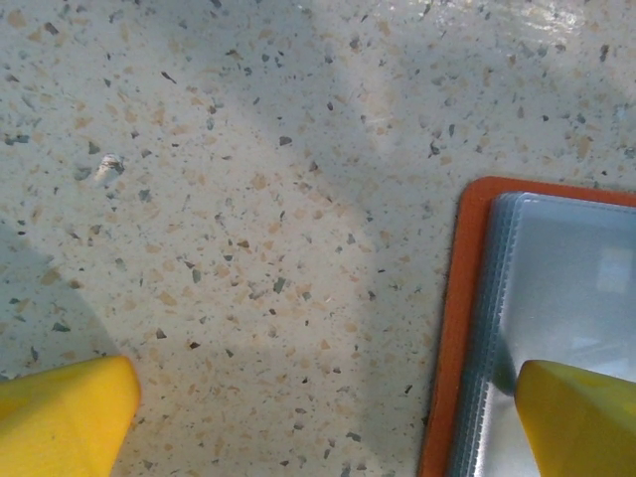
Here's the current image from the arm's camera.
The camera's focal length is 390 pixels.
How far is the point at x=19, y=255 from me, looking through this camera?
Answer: 8.9cm
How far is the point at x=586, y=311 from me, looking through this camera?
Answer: 9.6cm
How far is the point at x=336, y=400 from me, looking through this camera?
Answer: 10.0cm
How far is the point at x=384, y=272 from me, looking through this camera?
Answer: 9.9cm
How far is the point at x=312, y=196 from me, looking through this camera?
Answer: 9.5cm
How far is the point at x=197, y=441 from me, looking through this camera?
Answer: 9.7cm
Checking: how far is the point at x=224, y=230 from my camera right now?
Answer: 9.3cm
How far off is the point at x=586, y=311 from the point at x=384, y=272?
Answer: 5.2cm
